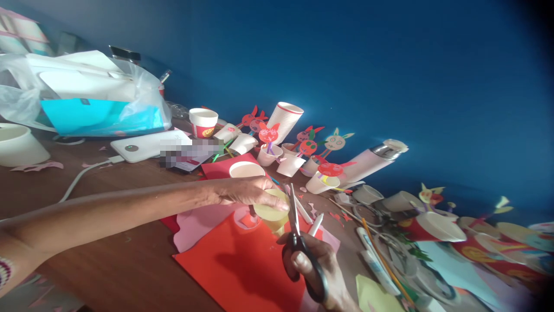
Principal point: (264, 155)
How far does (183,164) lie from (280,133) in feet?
0.880

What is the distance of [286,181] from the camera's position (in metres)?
0.401

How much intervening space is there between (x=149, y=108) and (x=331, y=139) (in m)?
0.492

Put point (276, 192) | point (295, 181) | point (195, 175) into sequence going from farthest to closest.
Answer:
1. point (295, 181)
2. point (195, 175)
3. point (276, 192)

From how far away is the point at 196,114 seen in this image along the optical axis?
368 millimetres

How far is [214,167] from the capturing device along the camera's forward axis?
13.83 inches

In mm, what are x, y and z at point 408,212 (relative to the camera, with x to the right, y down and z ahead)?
(486, 256, 458)

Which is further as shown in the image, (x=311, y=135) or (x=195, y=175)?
(x=311, y=135)

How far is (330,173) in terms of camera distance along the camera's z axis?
1.079 ft

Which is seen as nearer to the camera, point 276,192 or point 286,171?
point 276,192

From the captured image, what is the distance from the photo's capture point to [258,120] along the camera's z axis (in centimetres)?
43.1

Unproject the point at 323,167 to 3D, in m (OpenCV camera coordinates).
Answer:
(0.139, 0.037, 0.323)

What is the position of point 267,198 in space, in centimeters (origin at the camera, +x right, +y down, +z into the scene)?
(0.2, 7.3, 17.5)

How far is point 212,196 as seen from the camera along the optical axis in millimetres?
175

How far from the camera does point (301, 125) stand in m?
0.414

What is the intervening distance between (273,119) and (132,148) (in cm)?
33.8

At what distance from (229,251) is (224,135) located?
35.4 cm

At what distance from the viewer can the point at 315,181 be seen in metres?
0.369

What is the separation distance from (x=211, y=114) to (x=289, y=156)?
276 mm

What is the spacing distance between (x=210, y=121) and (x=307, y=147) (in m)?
0.305

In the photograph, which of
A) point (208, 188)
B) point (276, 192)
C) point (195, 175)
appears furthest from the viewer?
point (195, 175)

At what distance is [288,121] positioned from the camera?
0.362 m

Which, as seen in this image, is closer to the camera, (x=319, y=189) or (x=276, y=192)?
(x=276, y=192)
